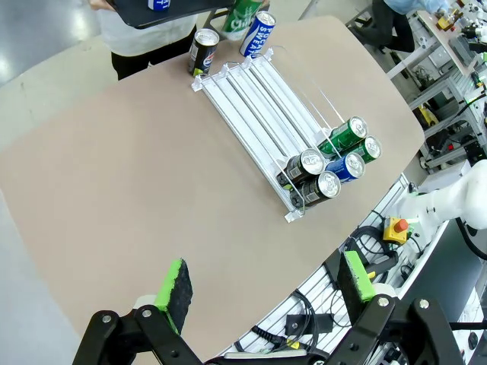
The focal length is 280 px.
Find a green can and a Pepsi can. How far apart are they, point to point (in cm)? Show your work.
Green can: at (347, 134), depth ≈ 55.1 cm
Pepsi can: at (348, 167), depth ≈ 50.4 cm
Gap in the image plane ≈ 7.5 cm
Depth gap = 55.1 − 50.4 = 4.7 cm
Straight-line distance = √(gap in the image plane² + depth gap²) = √(7.5² + 4.7²) = 8.9 cm
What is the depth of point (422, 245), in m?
0.849
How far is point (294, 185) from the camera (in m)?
0.552
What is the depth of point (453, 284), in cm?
83.7
